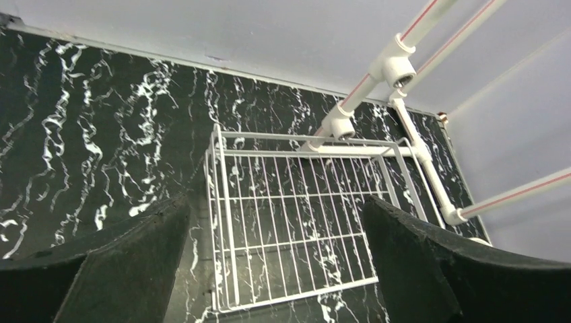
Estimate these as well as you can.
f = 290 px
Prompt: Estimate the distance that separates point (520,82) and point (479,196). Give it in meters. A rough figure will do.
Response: 0.33 meters

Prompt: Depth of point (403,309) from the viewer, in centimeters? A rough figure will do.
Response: 10 centimeters

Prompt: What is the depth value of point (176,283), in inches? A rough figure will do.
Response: 17 inches

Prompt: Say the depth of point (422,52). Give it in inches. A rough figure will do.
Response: 29 inches

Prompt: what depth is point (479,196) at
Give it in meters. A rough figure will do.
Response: 0.86 meters

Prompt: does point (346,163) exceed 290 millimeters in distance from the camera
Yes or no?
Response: Yes

